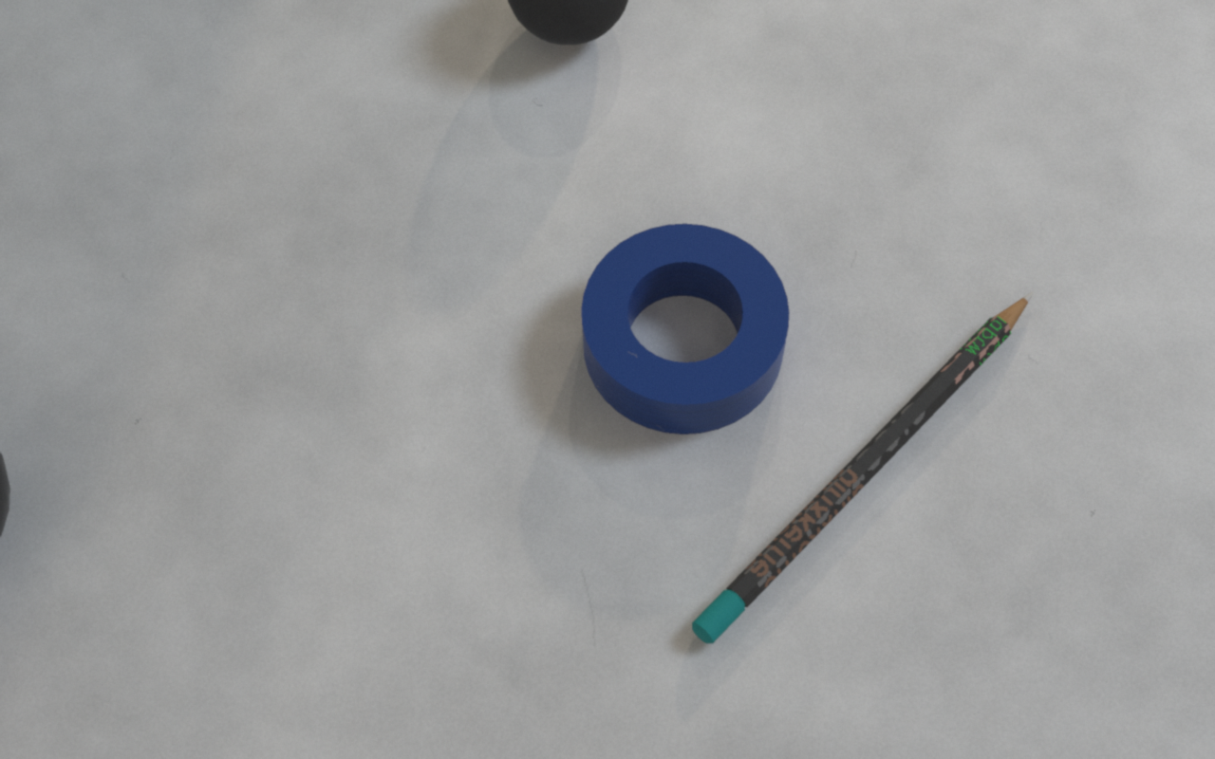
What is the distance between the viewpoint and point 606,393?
1.397 ft

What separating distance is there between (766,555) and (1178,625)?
0.109 m

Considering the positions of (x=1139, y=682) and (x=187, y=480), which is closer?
(x=1139, y=682)

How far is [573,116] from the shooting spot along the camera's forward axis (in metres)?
0.476

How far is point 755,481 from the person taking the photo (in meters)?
0.419

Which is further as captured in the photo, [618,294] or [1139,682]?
[618,294]

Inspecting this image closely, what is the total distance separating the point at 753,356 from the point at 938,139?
107 mm

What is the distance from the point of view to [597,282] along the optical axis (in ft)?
1.399

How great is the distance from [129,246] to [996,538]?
26.5 cm

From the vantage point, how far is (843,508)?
41.1 cm

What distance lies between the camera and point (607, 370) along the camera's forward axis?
1.358 feet

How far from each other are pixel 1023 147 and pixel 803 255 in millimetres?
80

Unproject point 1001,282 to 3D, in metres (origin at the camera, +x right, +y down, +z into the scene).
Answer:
(0.116, -0.029, 0.447)

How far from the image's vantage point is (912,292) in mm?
445

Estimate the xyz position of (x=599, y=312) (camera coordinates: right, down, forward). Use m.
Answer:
(-0.002, -0.019, 0.422)

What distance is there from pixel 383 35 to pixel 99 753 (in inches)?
9.38

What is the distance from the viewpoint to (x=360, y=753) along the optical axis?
0.386m

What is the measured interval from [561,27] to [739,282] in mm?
103

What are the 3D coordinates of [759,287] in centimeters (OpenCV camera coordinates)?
(4.2, -2.6, 42.5)

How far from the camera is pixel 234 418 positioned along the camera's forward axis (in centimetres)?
43.0
